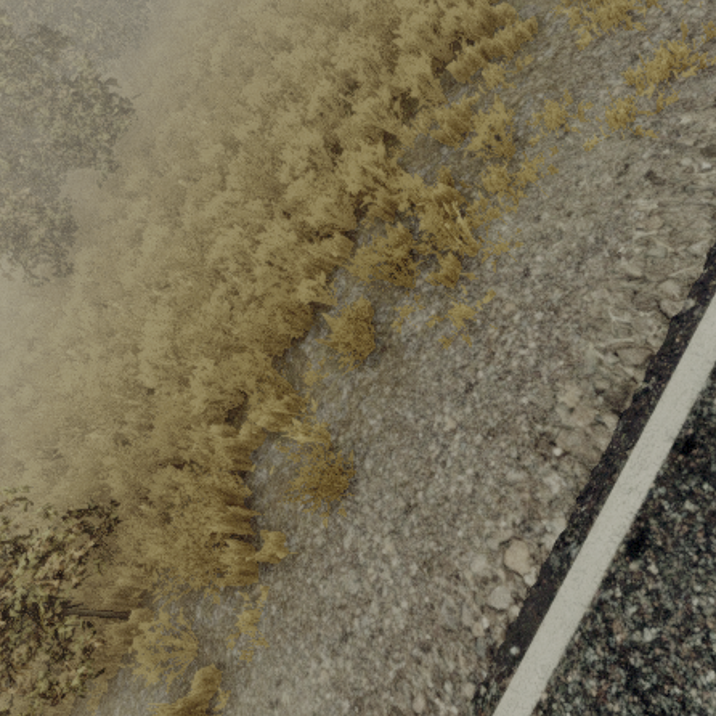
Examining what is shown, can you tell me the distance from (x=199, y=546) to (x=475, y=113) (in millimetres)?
4869

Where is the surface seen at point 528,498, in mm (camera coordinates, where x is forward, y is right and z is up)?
(3263, 1095, -883)

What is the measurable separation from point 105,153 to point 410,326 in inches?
373

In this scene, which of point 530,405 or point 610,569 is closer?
point 610,569

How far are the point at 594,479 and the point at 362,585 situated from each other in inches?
74.0

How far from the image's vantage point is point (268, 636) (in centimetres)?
429

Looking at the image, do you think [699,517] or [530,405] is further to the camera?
[530,405]

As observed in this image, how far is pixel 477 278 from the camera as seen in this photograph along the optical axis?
4.18 metres

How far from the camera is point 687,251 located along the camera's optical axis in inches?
122

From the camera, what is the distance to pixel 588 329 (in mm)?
3390

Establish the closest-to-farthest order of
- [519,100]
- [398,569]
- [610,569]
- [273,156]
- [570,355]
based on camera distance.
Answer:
1. [610,569]
2. [570,355]
3. [398,569]
4. [519,100]
5. [273,156]

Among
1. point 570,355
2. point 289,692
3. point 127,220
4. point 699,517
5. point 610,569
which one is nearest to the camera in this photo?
point 699,517

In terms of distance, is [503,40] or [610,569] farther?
[503,40]

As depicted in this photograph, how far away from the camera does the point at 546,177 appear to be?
4.08 meters

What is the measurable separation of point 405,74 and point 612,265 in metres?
3.67

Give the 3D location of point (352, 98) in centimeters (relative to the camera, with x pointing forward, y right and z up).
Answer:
(666, -6, 346)

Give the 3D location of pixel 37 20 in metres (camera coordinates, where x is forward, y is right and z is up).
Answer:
(12.51, -7.77, 8.27)

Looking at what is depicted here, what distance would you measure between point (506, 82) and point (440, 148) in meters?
0.87

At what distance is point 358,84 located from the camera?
6850 mm

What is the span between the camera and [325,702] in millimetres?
3743

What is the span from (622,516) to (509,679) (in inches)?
42.7

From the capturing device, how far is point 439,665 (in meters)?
3.28

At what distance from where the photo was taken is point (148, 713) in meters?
4.90
